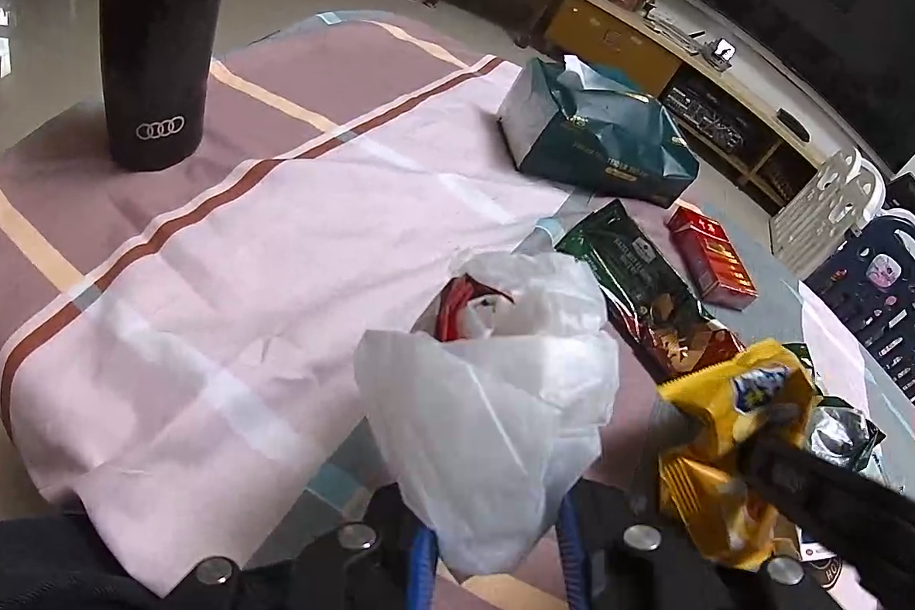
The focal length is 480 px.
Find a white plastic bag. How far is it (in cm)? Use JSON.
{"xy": [486, 424], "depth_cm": 8.5}
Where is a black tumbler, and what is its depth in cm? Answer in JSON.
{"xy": [142, 32], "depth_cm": 14.6}
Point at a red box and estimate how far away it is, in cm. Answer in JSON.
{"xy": [723, 281], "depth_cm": 34.6}
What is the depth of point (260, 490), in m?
0.15
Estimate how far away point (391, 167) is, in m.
0.29
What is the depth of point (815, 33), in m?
1.63
